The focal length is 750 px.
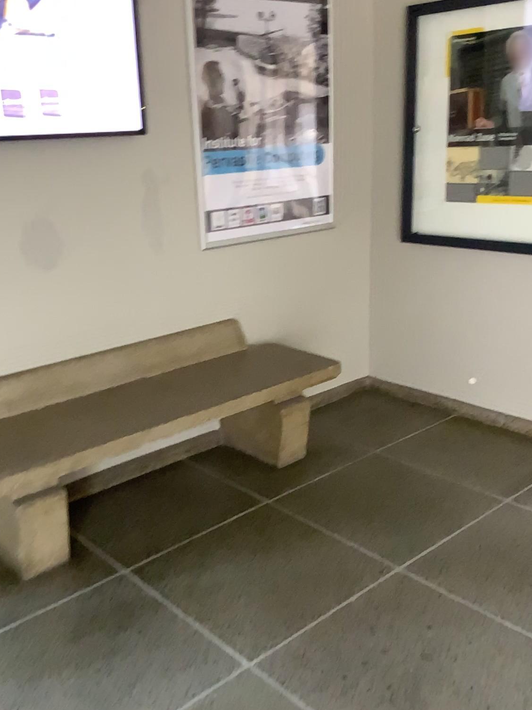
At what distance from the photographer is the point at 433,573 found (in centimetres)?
258

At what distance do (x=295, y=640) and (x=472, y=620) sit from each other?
55 cm

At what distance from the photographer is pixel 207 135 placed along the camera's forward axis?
3341 mm

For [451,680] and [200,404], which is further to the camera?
[200,404]

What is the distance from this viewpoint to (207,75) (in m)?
3.28

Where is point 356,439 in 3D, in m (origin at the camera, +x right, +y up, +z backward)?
(0.44, -0.41, -3.68)

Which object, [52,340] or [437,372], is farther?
[437,372]

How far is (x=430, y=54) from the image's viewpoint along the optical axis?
11.9ft

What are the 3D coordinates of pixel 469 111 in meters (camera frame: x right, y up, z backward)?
(0.95, 1.14, -3.54)

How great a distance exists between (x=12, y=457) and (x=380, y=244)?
94.1 inches

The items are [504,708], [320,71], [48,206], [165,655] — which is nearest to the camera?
[504,708]

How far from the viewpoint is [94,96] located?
2.88 m

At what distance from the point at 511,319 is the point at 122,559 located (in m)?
2.14

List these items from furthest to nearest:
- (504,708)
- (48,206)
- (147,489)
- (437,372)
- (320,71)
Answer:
(437,372) > (320,71) > (147,489) > (48,206) > (504,708)

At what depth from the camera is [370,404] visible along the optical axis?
13.5ft

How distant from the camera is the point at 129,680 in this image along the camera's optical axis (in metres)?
2.14

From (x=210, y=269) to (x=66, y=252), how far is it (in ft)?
2.46

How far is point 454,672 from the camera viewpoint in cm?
212

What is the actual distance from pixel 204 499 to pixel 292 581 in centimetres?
67

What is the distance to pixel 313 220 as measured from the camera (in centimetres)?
386

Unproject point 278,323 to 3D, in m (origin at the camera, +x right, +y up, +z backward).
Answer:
(0.06, 0.17, -3.89)

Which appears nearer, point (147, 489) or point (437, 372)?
point (147, 489)

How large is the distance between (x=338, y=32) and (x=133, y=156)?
133 cm
